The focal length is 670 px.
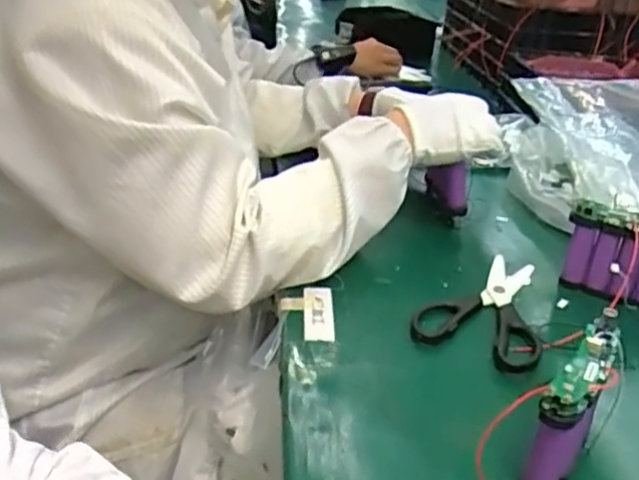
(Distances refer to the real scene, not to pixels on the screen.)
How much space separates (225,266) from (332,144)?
0.626 feet

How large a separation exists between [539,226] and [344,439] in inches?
18.30

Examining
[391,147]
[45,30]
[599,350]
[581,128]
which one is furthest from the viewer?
[581,128]

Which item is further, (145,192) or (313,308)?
(313,308)

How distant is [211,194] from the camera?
1.959ft

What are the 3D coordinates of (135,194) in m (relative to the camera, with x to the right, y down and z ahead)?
(-0.154, -0.038, 0.563)

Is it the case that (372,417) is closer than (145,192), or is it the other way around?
(372,417)

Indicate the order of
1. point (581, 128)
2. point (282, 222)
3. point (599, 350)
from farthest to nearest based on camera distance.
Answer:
point (581, 128), point (282, 222), point (599, 350)

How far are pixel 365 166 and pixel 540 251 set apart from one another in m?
0.24

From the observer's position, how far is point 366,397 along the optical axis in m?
0.51

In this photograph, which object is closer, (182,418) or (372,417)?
(372,417)

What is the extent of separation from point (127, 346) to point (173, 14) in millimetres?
344

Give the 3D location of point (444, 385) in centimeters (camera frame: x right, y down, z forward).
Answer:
(10.0, 11.6, 53.2)

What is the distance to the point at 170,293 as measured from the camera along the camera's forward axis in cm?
59.1

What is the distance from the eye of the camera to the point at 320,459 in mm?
459

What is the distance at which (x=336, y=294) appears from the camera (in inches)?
25.90

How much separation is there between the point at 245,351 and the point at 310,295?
0.12m

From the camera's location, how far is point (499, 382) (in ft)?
1.80

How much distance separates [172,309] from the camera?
69.4 cm

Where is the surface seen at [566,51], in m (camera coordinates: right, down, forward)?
(0.471, -0.360, 1.278)

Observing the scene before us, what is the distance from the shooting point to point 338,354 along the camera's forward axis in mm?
564

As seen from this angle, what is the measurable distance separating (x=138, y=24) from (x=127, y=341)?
1.070ft

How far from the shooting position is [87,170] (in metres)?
0.56
